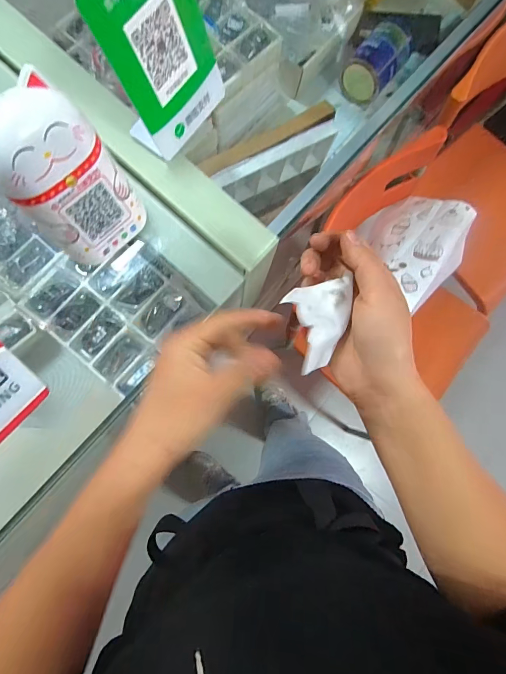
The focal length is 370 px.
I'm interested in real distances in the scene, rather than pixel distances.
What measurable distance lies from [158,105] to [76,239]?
16.2 cm

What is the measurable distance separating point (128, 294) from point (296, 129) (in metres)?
0.363

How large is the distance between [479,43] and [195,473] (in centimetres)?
124.1

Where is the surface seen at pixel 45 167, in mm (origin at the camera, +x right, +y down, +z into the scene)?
(-169, -138, 299)

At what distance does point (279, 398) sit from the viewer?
3.918 feet

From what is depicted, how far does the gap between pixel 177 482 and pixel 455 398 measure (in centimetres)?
147.2

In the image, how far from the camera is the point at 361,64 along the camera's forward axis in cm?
71.2

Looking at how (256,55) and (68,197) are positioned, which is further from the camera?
(256,55)

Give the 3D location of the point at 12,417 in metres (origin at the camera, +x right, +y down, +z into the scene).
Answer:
(-0.239, 0.080, 0.365)

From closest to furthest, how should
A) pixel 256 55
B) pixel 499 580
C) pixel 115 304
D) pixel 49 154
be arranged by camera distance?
1. pixel 499 580
2. pixel 49 154
3. pixel 115 304
4. pixel 256 55

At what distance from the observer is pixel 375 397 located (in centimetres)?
24.8

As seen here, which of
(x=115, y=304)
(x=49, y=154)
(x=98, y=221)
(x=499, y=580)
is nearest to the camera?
(x=499, y=580)

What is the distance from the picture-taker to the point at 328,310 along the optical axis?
0.256 m

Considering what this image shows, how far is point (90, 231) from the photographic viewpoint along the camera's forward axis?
0.361 meters

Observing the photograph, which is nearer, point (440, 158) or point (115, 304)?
point (115, 304)

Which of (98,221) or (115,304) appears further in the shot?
(115,304)

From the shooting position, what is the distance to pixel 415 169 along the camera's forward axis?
0.654 metres

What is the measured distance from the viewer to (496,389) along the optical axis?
1.781m

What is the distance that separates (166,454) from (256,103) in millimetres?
704

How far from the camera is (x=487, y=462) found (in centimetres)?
177.3

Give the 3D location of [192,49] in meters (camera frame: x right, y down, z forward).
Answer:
(-0.062, -0.295, 0.377)

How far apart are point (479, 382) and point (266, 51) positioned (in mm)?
1738

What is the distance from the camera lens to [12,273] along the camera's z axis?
543 millimetres
